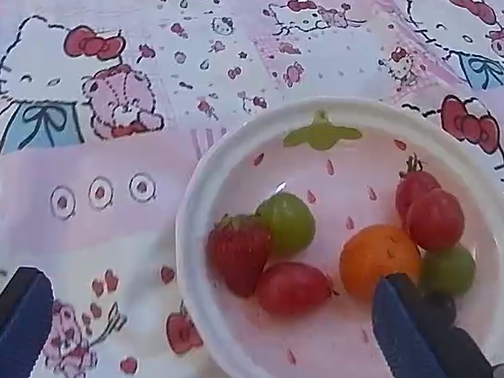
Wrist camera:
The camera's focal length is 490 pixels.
1. Can you tell me if the orange located at column 378, row 258 is right or left of the strawberry located at column 237, row 252 in this shot?
right
2. Quick check: is the strawberry located at column 237, row 252 too wide for fingers that open to 6.6 centimetres? Yes or no?
no
